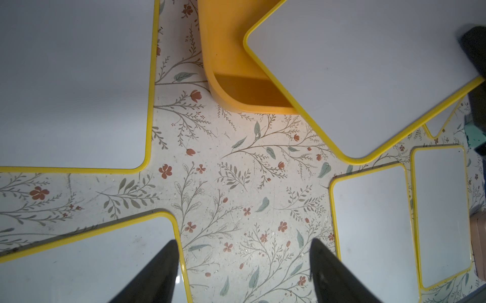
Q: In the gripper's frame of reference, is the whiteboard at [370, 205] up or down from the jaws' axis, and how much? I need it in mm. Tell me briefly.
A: It's 156 millimeters down.
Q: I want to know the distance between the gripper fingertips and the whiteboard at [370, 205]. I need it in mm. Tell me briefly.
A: 357 millimeters.
